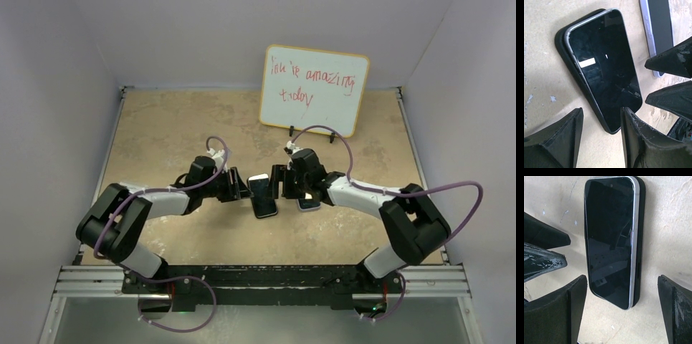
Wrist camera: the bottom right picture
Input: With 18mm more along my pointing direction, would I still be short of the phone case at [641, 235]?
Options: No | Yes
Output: Yes
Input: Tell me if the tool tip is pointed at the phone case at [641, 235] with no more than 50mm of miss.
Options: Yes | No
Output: Yes
